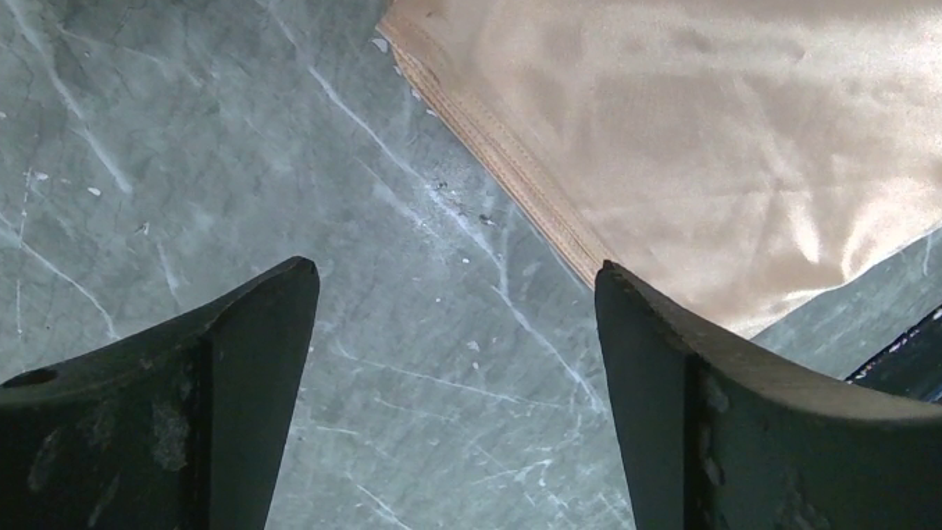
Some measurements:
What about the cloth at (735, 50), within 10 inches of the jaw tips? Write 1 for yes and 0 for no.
1
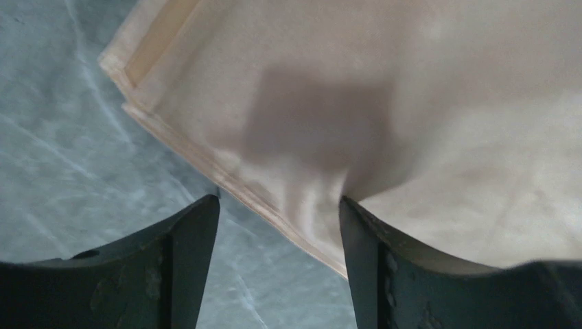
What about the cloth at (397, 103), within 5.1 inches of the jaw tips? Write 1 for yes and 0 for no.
1
